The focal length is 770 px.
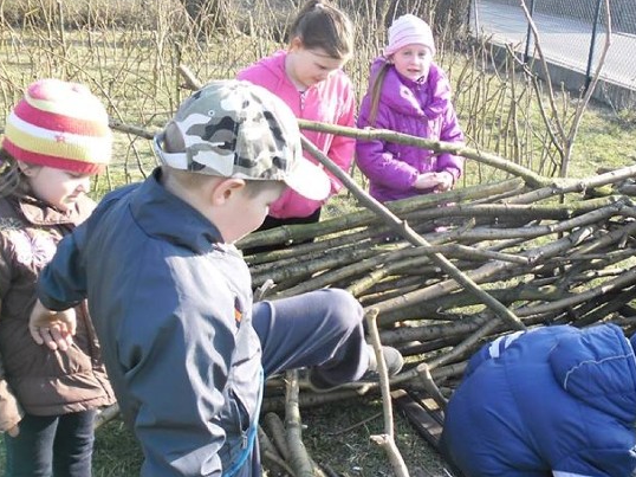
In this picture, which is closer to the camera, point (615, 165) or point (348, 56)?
point (348, 56)

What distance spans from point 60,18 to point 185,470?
21.6ft

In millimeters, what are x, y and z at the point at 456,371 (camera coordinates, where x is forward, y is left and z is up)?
(3109, -572, -545)

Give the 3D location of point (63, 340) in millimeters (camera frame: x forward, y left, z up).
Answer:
(2008, 640, -258)

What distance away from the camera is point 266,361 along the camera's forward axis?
5.82 feet

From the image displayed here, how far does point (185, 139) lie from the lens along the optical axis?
4.55ft

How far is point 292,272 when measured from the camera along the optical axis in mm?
2928

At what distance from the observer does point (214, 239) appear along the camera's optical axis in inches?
56.0

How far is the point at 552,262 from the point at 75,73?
5.27 meters

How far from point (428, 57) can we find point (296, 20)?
0.72 meters

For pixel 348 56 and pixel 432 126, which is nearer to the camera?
pixel 348 56

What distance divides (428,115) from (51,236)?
6.38 ft

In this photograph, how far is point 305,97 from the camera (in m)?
3.03

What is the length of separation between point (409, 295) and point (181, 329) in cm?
181

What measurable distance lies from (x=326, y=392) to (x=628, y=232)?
154 cm

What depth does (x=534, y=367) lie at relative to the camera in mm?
1999

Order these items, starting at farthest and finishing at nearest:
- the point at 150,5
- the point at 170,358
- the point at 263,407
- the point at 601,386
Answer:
the point at 150,5
the point at 263,407
the point at 601,386
the point at 170,358

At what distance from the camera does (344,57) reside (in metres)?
2.87

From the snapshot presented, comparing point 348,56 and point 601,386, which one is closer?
point 601,386

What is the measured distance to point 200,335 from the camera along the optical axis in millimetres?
1319

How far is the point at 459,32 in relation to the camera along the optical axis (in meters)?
12.9

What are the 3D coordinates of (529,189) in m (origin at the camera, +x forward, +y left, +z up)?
(3.41, -0.96, 0.22)

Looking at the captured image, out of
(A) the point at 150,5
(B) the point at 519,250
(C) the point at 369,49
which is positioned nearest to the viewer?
(B) the point at 519,250
